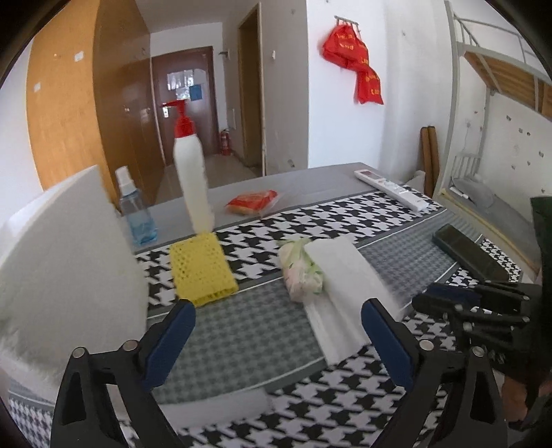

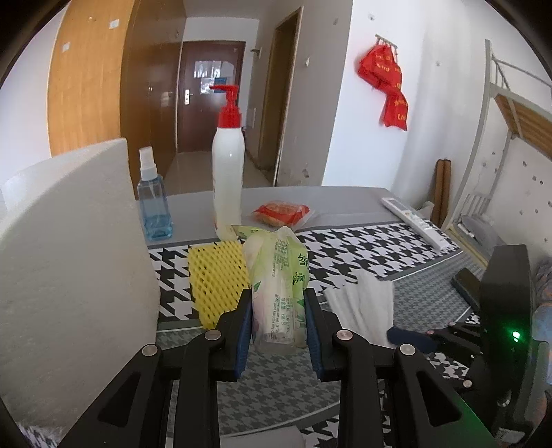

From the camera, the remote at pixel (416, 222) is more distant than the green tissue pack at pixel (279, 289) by 0.271 meters.
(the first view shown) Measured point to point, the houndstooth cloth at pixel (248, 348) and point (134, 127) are 2.247 meters apart.
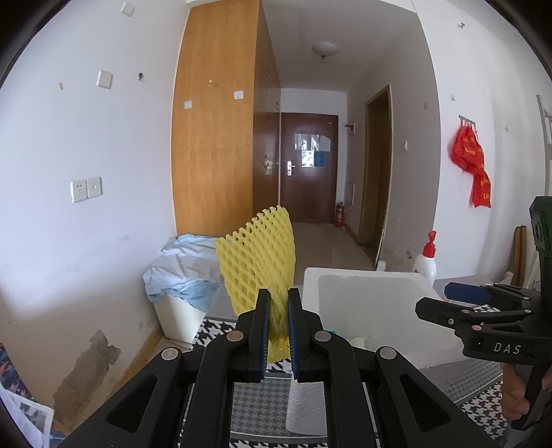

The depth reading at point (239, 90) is 1.109 meters.
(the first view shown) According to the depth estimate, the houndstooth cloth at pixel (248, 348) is 0.173 meters from the camera.
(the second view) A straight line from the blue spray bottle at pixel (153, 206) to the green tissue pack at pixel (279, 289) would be 0.228 meters long.
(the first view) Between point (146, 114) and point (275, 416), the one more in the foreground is point (275, 416).
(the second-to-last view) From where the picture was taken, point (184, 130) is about 2.994 meters away.
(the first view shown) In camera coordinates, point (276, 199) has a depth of 0.360 meters.
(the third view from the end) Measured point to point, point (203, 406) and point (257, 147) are 2.853 meters apart.
